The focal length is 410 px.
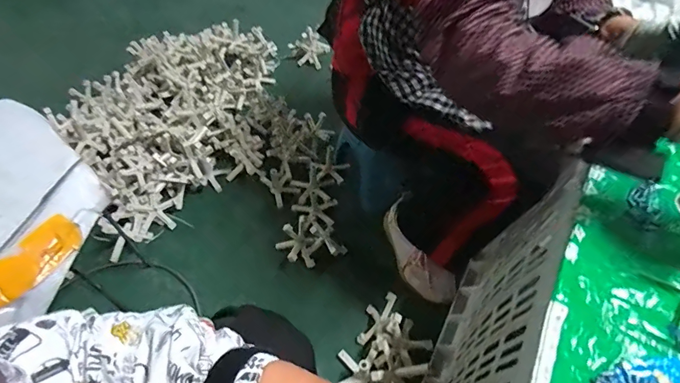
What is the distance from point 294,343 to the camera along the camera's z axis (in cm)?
39.4

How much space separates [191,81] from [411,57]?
0.704 meters

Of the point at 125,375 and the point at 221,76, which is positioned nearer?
the point at 125,375

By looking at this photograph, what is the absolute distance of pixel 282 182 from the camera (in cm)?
100.4

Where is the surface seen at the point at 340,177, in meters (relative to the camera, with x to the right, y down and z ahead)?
(0.002, -0.034, 1.027)

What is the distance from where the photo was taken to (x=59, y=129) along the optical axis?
0.977m

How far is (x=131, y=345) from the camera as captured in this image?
0.961ft

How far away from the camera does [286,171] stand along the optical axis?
1.005m

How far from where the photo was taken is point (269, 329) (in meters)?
0.386

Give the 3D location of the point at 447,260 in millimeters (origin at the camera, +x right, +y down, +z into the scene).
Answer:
(196, 125, 742)

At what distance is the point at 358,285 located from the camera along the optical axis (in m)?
0.848

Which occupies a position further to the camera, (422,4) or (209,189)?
(209,189)

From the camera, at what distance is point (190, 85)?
3.640 feet

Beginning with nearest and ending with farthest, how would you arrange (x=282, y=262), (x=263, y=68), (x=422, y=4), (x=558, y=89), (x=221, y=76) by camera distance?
(x=558, y=89)
(x=422, y=4)
(x=282, y=262)
(x=221, y=76)
(x=263, y=68)

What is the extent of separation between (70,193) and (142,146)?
607 millimetres

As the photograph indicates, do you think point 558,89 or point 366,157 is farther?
point 366,157

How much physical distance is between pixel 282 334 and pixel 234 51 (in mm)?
1059

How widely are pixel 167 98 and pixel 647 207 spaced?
1086 mm

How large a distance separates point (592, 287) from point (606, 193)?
129 millimetres

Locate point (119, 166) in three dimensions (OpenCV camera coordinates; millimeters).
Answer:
(-513, -58, 946)

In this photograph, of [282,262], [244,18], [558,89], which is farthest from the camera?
[244,18]

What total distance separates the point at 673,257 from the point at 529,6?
1.266 feet

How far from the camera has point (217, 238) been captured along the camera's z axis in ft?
3.092
